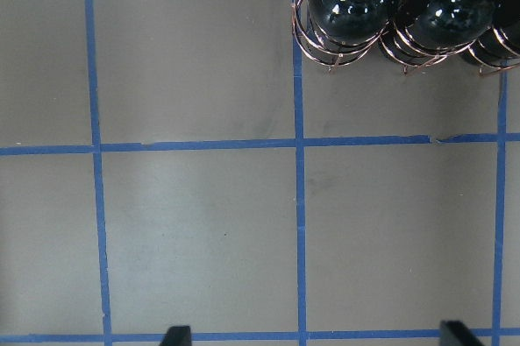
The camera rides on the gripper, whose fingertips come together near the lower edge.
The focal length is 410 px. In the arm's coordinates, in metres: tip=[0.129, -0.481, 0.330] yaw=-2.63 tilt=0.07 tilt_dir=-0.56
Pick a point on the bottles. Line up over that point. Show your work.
Bottles: pixel (351, 7)
Where the gripper would land: (302, 220)
Gap right in the image ~ 0.036 m
Gap up in the image ~ 0.180 m
Image right, in the arm's axes = (cos(yaw), sin(yaw)) = (cos(-2.63), sin(-2.63)) = (-0.872, -0.490)
Image up, in the arm's axes = (-sin(yaw), cos(yaw)) = (0.490, -0.872)
Move = gap right * image right + gap up * image up = 0.036 * (-0.872, -0.490) + 0.180 * (0.490, -0.872) = (0.057, -0.175) m
Goal = tip + move = (0.129, -0.481) + (0.057, -0.175) = (0.186, -0.656) m
Length of the move = sqrt(0.057**2 + (-0.175)**2) = 0.184 m
Lined up already (within 0.02 m)? 0.184 >= 0.02, so no
